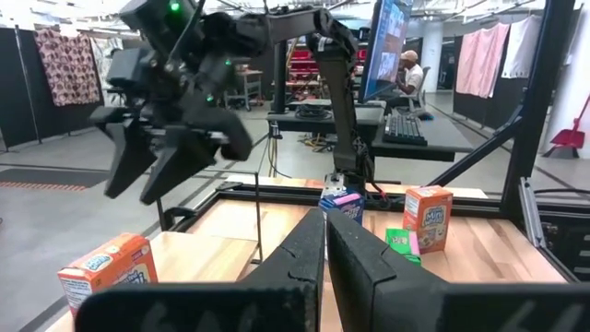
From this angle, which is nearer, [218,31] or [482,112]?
[218,31]

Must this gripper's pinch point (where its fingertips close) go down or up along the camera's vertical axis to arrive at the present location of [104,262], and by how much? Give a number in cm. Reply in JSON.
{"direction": "down", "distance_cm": 7.3}

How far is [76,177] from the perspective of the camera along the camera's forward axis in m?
3.261

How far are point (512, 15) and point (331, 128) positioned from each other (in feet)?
15.303

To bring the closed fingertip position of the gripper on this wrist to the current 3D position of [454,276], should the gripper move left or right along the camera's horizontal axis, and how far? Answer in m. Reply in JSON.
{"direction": "right", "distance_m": 0.260}

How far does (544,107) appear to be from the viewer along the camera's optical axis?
598 millimetres

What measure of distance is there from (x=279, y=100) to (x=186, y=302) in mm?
1227

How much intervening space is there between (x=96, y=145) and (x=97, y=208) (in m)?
2.407

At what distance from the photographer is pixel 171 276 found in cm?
45.5

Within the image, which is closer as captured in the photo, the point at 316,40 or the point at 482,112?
the point at 316,40

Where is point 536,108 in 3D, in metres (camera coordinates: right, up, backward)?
(0.487, 0.123, -0.603)

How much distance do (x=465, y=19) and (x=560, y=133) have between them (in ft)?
6.962

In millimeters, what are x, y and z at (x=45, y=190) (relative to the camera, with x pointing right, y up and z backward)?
(-2528, -218, -2962)

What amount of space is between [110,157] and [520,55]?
5.456 metres

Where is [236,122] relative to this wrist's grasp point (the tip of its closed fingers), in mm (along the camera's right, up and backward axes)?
(-69, 64, -179)

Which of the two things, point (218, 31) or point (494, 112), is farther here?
point (494, 112)

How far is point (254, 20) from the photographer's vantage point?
38.3 centimetres

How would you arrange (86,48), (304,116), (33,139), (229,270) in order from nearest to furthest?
(229,270)
(304,116)
(33,139)
(86,48)

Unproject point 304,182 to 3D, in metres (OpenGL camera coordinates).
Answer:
(0.021, -0.040, -0.890)

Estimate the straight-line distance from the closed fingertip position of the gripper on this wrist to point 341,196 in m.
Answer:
0.432

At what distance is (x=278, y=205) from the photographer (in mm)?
777

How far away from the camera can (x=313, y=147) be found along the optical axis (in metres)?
3.938

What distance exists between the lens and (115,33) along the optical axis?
16.280 ft

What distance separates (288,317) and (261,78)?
18.189ft

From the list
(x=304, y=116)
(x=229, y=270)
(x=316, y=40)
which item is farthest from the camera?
(x=304, y=116)

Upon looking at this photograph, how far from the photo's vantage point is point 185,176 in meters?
0.304

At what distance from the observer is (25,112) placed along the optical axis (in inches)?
167.62
